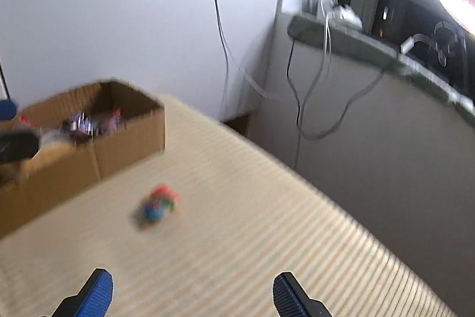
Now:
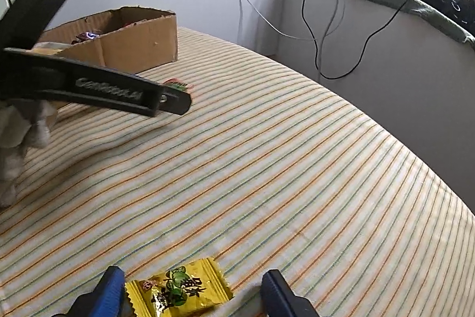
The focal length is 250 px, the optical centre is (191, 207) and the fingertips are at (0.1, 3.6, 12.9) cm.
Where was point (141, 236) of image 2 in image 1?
out of view
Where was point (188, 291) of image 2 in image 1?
out of view
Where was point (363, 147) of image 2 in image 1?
[328, 251]
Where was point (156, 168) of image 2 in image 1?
[151, 292]
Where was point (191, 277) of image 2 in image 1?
out of view
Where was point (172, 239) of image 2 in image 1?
out of view
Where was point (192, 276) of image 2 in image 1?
out of view
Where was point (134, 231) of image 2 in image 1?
out of view
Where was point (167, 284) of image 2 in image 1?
out of view
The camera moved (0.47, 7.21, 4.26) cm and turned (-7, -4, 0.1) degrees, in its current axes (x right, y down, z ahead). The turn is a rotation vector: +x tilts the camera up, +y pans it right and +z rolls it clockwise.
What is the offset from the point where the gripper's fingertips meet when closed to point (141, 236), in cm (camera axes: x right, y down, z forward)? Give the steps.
In image 1: out of view, so can't triangulate
Depth by eye ≈ 13.8 cm
Right of the camera = (x - centre x) · depth / focal length = (141 - 191) · 13.8 / 250 = -2.8 cm
Down from the camera = (y - centre y) · depth / focal length = (236 - 207) · 13.8 / 250 = 1.6 cm
Offset = (right, down, depth) - fingertips = (-2.8, 1.6, 13.8) - (0.1, 3.6, 12.9) = (-2.9, -2.0, 0.9) cm
Between the fingers? maybe
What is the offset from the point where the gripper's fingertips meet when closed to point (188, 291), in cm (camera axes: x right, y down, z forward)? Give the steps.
In image 1: out of view, so can't triangulate
Depth by eye ≈ 11.4 cm
Right of the camera ≈ -0.1 cm
Down from the camera ≈ 4.0 cm
Offset = (right, down, depth) - fingertips = (-0.1, 4.0, 11.4) - (0.1, 3.6, 12.9) = (-0.2, 0.4, -1.5) cm
Between the fingers? yes
